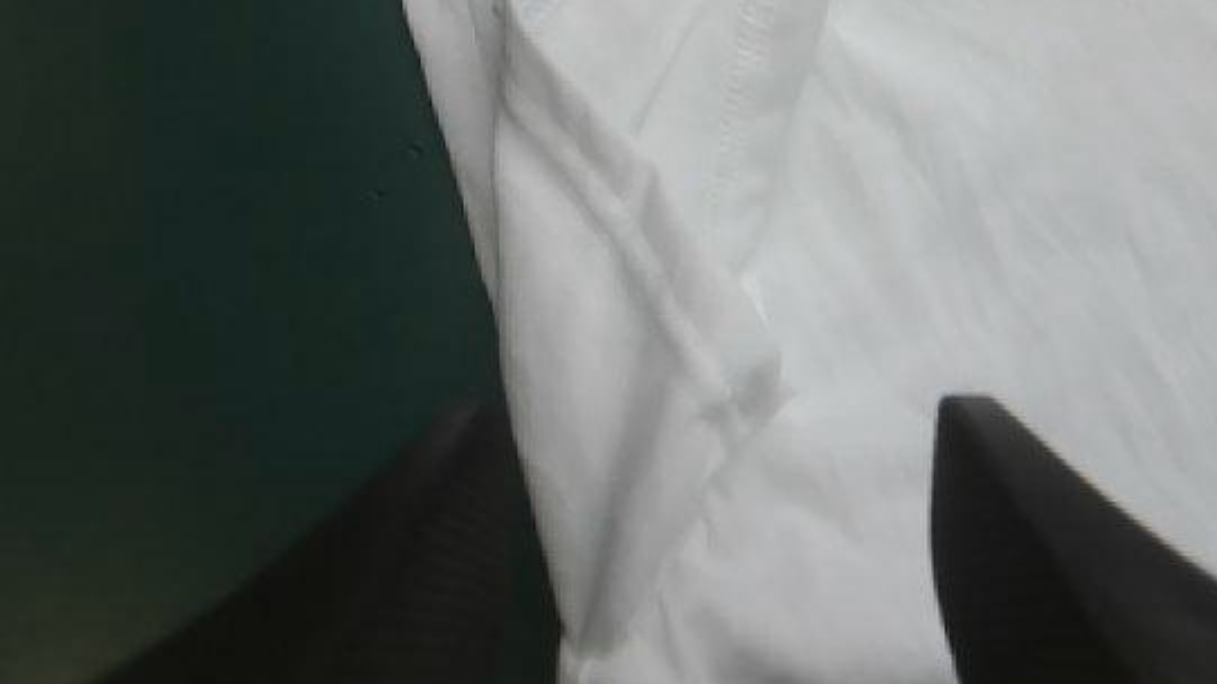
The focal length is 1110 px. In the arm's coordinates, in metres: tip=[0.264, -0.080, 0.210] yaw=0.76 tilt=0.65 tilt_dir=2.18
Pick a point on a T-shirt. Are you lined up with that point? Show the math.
T-shirt: pixel (1080, 154)
Where the gripper would land, going straight down: (664, 493)
Offset right in the image ~ 0.112 m
Offset up in the image ~ 0.083 m
Image right, in the arm's axes = (cos(yaw), sin(yaw)) = (cos(0.76), sin(0.76)) = (0.725, 0.689)
Image up, in the arm's axes = (-sin(yaw), cos(yaw)) = (-0.689, 0.725)
Move = offset right * image right + offset up * image up = 0.112 * (0.725, 0.689) + 0.083 * (-0.689, 0.725) = (0.024, 0.137) m
Goal = tip + move = (0.264, -0.080) + (0.024, 0.137) = (0.288, 0.057) m
Distance to move = sqrt(0.024**2 + 0.137**2) = 0.139 m
Lined up (within 0.02 m)? 0.139 >= 0.02, so no
